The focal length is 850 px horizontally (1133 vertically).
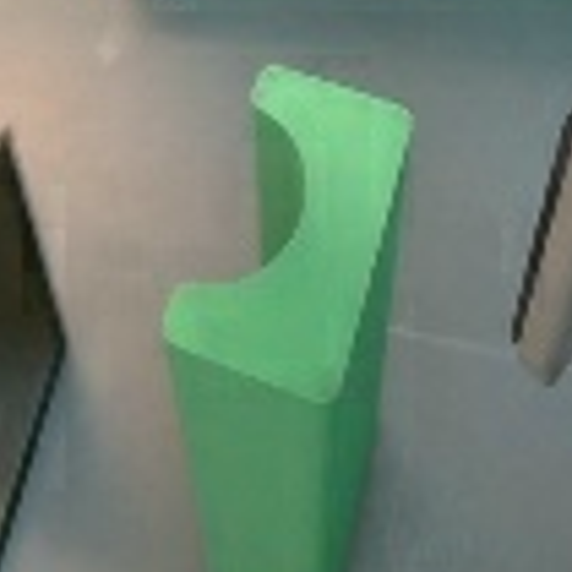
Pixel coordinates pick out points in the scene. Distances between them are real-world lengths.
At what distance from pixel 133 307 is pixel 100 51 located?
94mm

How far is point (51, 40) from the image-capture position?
341mm

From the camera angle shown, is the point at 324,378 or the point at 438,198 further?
the point at 438,198

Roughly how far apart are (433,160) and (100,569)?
15.9cm

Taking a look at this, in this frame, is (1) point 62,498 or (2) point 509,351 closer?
(1) point 62,498

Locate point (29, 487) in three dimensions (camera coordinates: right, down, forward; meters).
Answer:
(-0.077, 0.045, 0.257)

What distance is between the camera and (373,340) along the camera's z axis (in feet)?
0.638

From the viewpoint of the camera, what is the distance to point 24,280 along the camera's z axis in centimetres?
25.0

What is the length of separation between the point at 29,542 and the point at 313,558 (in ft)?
0.308

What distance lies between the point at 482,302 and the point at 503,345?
1.4 centimetres

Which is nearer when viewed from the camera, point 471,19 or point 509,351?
point 509,351

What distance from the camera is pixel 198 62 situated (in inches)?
13.20

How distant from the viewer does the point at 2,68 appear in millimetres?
334

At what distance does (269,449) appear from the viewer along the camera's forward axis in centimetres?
17.4

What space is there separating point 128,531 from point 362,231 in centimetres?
11.8

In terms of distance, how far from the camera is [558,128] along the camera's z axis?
320 millimetres

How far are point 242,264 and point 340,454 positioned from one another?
0.385 feet

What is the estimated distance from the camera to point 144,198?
0.305m

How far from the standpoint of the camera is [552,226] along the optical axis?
12.0 centimetres

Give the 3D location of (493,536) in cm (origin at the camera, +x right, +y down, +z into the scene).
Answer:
(6.1, 5.6, 25.0)

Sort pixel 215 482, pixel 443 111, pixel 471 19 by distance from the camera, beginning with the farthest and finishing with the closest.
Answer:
pixel 471 19 > pixel 443 111 > pixel 215 482

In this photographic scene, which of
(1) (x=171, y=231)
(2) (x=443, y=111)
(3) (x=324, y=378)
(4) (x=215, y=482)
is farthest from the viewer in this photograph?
(2) (x=443, y=111)

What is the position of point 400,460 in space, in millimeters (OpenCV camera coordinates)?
(35, 40, 260)
